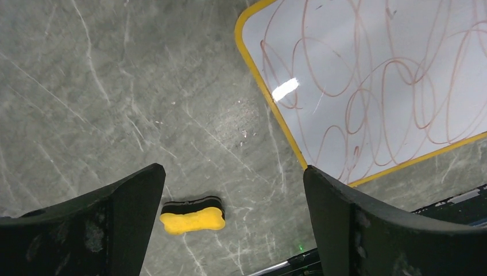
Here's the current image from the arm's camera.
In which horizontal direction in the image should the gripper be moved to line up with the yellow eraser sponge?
Left.

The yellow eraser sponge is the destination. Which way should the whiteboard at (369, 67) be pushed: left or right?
Left.

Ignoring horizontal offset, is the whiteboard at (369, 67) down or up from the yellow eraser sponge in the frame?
Up.

